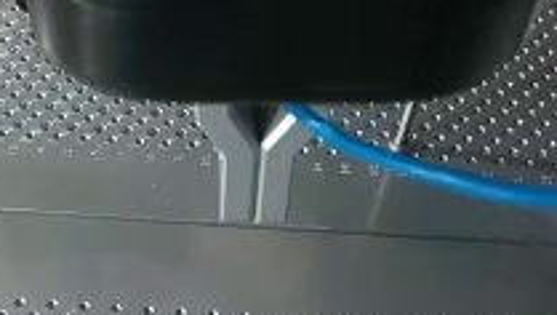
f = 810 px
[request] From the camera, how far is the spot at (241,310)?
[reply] 0.50 meters.
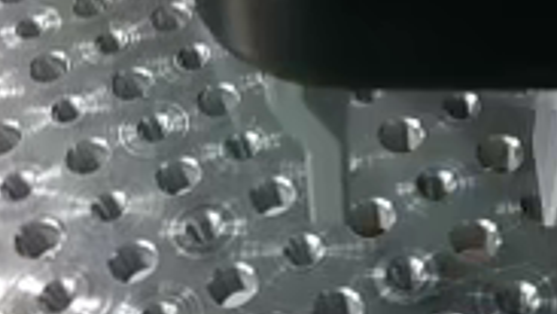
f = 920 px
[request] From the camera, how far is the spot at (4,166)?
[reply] 0.19 meters.
